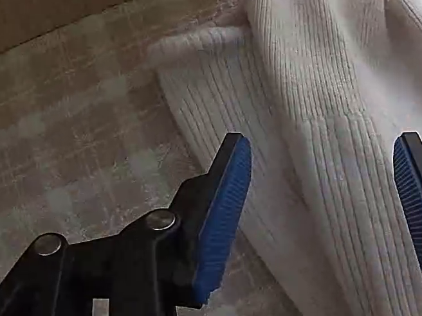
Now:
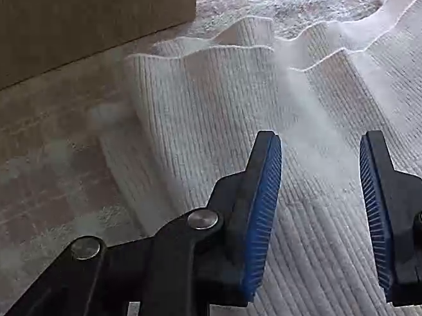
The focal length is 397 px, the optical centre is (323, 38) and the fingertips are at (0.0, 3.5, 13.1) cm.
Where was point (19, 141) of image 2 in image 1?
[73, 80]
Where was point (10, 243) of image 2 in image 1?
[60, 183]
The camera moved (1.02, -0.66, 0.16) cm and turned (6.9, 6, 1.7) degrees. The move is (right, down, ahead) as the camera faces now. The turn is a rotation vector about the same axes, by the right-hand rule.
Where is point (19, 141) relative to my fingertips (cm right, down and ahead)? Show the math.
Match in image 1: (73, 80)
Lens distortion: too large to triangulate
Depth by eye ≈ 13.9 cm
Right of the camera ≈ -14.0 cm
Down from the camera ≈ 4.8 cm
From the fingertips = (right, down, depth) − fingertips = (-14.0, 4.8, 13.9) − (0.0, 3.5, 13.1) = (-14.0, 1.3, 0.8) cm
If I closed now, would that point be between the fingertips? no
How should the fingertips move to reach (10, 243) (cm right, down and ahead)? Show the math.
Match in image 1: (60, 183)
Lens distortion: too large to triangulate
Depth by eye ≈ 11.4 cm
Right of the camera ≈ -13.6 cm
Down from the camera ≈ 8.9 cm
From the fingertips = (right, down, depth) − fingertips = (-13.6, 8.9, 11.4) − (0.0, 3.5, 13.1) = (-13.6, 5.4, -1.7) cm
If I closed now, would that point be between the fingertips? no
